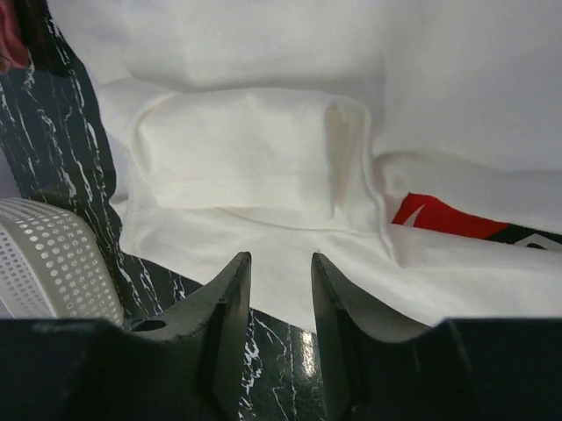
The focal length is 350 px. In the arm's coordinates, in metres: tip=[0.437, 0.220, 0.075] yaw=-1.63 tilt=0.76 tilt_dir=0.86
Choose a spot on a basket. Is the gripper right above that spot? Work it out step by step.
Basket: at (54, 271)
Going straight down, the gripper lands at: (335, 219)
Error right in the image ≈ -0.345 m
Error up in the image ≈ -0.149 m
Image right, in the arm's axes = (cos(yaw), sin(yaw)) = (cos(-1.63), sin(-1.63)) = (-0.059, -0.998)
Image up, in the arm's axes = (-sin(yaw), cos(yaw)) = (0.998, -0.059)
Move = error right × image right + error up × image up = -0.345 × (-0.059, -0.998) + (-0.149) × (0.998, -0.059) = (-0.128, 0.353) m
New position = tip + move = (0.437, 0.220) + (-0.128, 0.353) = (0.309, 0.573) m
Length of the move = √((-0.128)² + 0.353²) = 0.375 m
Lined up (within 0.02 m)? 0.375 ≥ 0.02, so no
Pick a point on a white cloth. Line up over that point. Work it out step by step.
White cloth: at (471, 126)
Going straight down, the gripper lands at: (335, 219)
Error right in the image ≈ 0.055 m
Error up in the image ≈ 0.053 m
Image right, in the arm's axes = (cos(yaw), sin(yaw)) = (cos(-1.63), sin(-1.63)) = (-0.059, -0.998)
Image up, in the arm's axes = (-sin(yaw), cos(yaw)) = (0.998, -0.059)
Move = error right × image right + error up × image up = 0.055 × (-0.059, -0.998) + 0.053 × (0.998, -0.059) = (0.050, -0.058) m
New position = tip + move = (0.437, 0.220) + (0.050, -0.058) = (0.487, 0.162) m
Length of the move = √(0.050² + (-0.058)²) = 0.077 m
Lined up already (within 0.02 m)? 0.077 ≥ 0.02, so no
